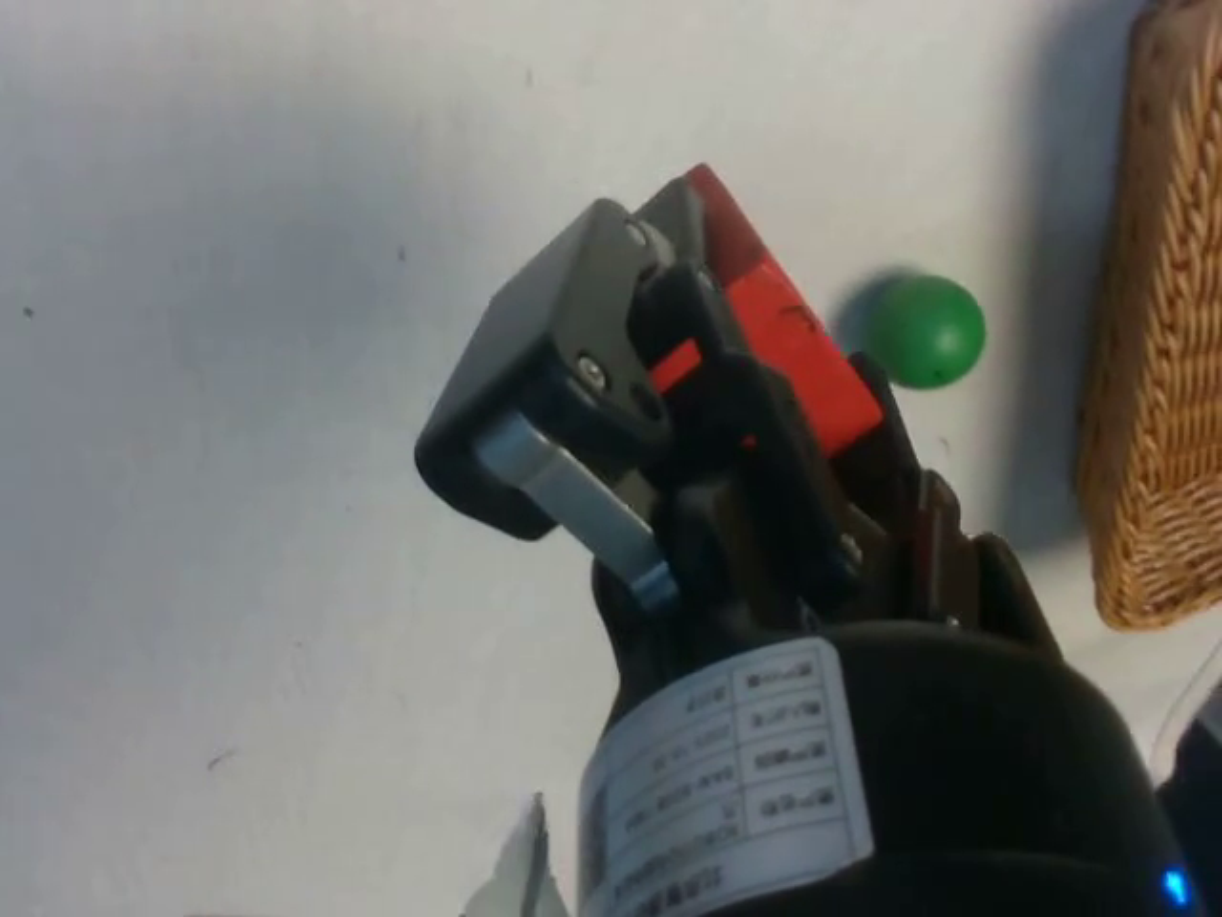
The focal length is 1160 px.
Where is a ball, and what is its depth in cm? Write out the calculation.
Position in the image: (927, 331)
Opposite edges: (874, 310), (981, 356)
Apparent size = sqrt((981 - 874)**2 + (356 - 310)**2) = 116 px
Actual size ~ 4.2 cm
Distance from the camera = focal length * actual size / apparent size = 1160 * 4.2 / 116 = 42.0 cm
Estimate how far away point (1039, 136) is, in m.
0.42
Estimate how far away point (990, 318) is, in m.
0.47
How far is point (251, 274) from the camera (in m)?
0.37
